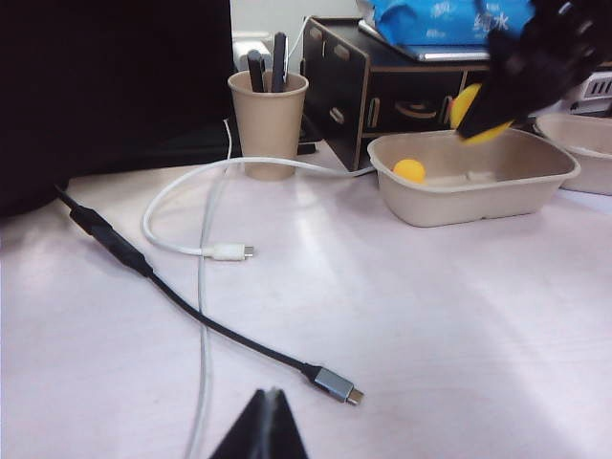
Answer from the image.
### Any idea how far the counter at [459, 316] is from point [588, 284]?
0.114 m

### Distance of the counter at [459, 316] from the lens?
0.296 m

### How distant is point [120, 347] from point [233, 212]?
0.160 m

